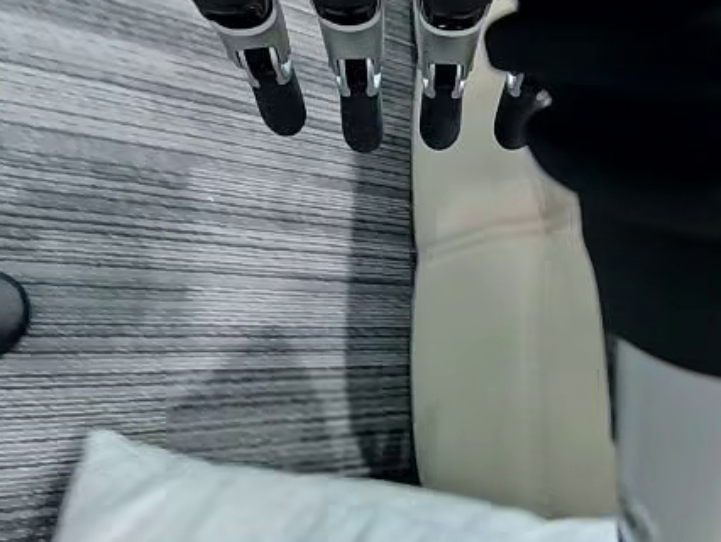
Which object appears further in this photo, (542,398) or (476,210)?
(476,210)

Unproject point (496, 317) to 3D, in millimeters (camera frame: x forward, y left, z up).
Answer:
(366, -96, -33)

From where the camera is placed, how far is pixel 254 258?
49.0 cm

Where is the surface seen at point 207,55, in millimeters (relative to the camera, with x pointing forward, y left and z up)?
(508, 143, 204)

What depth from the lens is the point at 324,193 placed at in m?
0.526

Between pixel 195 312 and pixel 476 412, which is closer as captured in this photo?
pixel 476 412

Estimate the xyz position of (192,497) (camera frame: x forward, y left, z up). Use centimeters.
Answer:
(33.9, 10.3, -14.0)

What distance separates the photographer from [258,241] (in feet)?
1.621

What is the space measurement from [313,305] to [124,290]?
0.160 meters

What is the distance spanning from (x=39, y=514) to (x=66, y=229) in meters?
0.209

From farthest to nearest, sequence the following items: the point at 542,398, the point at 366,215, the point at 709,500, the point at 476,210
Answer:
the point at 366,215 → the point at 476,210 → the point at 542,398 → the point at 709,500

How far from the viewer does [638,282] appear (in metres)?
0.062

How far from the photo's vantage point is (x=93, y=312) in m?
0.436

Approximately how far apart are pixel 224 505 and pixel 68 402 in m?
0.170

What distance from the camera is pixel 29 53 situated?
1.489 feet

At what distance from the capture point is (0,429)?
15.55 inches

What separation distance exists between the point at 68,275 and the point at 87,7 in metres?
0.238

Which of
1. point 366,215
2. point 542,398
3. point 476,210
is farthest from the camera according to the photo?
point 366,215

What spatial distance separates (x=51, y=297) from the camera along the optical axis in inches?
16.81

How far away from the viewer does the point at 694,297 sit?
58mm

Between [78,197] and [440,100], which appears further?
[78,197]

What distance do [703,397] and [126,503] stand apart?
36.2cm

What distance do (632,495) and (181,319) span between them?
0.429m
